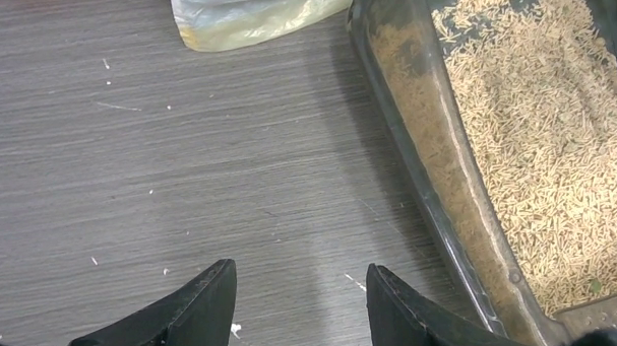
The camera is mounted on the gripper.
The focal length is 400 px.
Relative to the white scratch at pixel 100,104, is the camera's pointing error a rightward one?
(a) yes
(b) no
(a) yes
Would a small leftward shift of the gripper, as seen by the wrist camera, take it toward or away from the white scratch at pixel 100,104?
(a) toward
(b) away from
(a) toward
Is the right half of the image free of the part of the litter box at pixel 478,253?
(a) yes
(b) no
(b) no
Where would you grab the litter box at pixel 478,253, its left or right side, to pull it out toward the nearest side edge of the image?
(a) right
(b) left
(a) right
